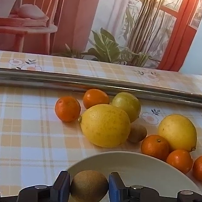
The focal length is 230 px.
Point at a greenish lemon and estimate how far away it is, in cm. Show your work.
Position in the image: (126, 102)
Endpoints: (116, 94), (139, 115)
Size in the image = sqrt((139 - 116)^2 + (115 - 94)^2) = 31 px
Actual size: about 4.6 cm
Depth = focal length * actual size / size in the image = 230 * 4.6 / 31 = 34.1 cm
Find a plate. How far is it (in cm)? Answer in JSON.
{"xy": [165, 176], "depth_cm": 26.1}
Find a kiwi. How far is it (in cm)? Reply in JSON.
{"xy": [89, 187], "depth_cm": 13.9}
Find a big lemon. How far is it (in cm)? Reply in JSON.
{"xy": [105, 129], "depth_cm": 26.9}
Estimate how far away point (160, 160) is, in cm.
26.5
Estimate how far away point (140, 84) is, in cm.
39.7
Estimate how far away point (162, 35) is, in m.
0.745
